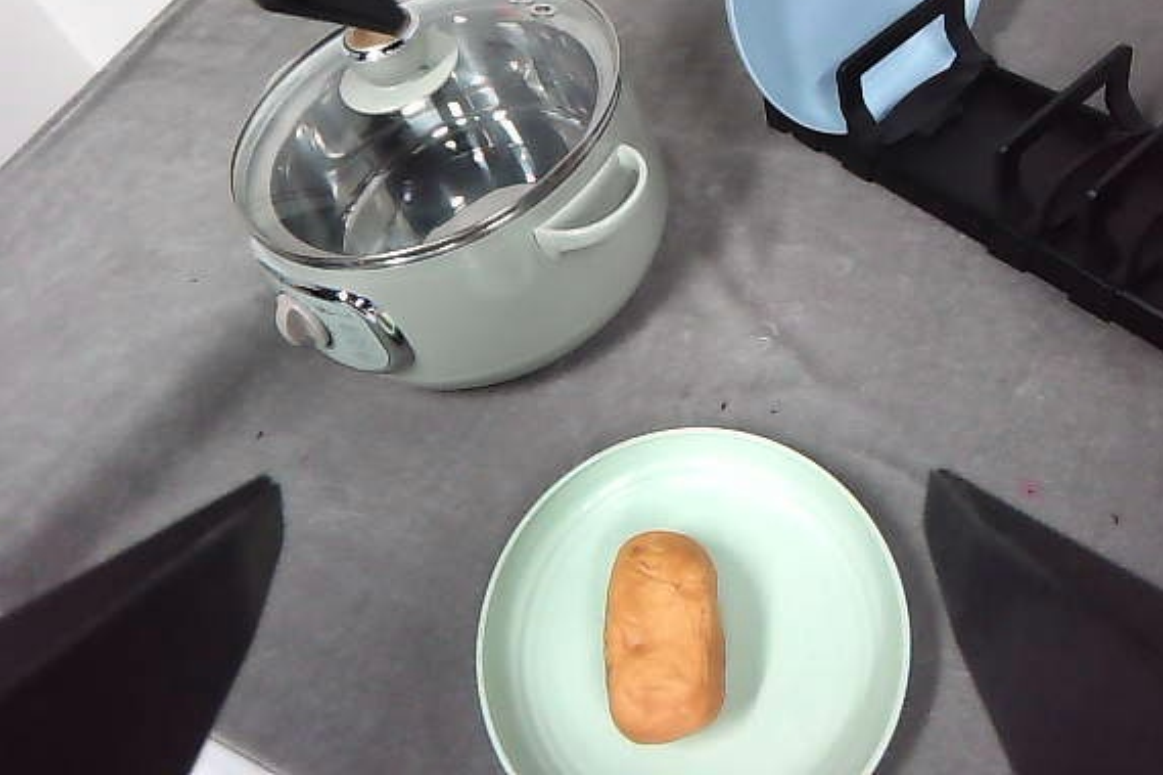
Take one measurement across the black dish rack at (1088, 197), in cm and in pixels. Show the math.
True size ~ 12.9 cm
Edge pixels: (999, 256), (1123, 46)
Size in the image = sqrt((1123 - 999)**2 + (256 - 46)**2) = 244 px
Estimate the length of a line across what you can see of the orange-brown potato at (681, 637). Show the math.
True size ~ 5.0 cm
Edge pixels: (606, 637), (722, 637)
Size in the image = 722 - 606 = 116 px
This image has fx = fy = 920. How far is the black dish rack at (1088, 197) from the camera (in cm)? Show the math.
Depth = focal length * true size / size in the image = 920 * 12.9 / 244 = 48.6 cm
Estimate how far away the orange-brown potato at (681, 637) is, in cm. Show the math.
Depth = focal length * true size / size in the image = 920 * 5.0 / 116 = 39.7 cm
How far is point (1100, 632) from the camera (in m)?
0.09
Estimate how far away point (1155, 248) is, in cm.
49.0
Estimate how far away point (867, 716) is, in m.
0.39
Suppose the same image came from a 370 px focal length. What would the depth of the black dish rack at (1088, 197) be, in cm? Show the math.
Depth = focal length * true size / size in the image = 370 * 12.9 / 244 = 19.6 cm
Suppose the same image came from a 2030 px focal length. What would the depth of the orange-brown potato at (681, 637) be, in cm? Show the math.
Depth = focal length * true size / size in the image = 2030 * 5.0 / 116 = 87.5 cm
